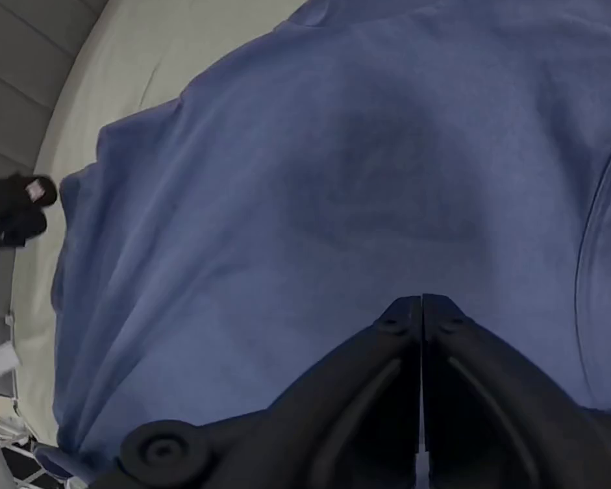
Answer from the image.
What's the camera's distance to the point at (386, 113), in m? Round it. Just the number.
0.19
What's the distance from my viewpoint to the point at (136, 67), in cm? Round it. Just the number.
45
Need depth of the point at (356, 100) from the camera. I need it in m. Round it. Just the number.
0.20
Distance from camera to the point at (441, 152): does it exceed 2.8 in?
yes
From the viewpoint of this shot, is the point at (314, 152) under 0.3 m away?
yes
